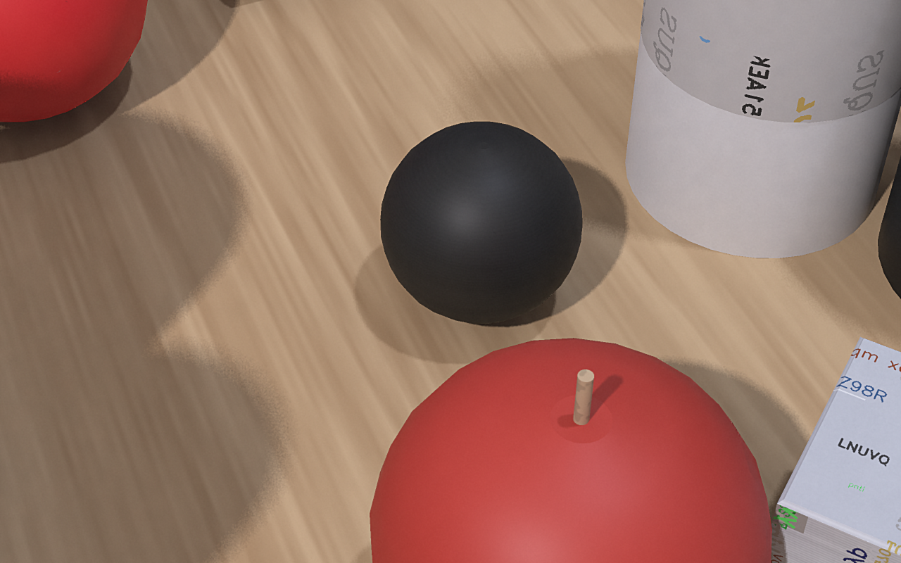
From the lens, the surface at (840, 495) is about 25.7 centimeters away.
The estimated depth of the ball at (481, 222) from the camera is 30.8 centimeters.
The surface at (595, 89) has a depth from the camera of 39.5 centimeters.
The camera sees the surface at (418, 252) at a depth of 31.3 centimeters.
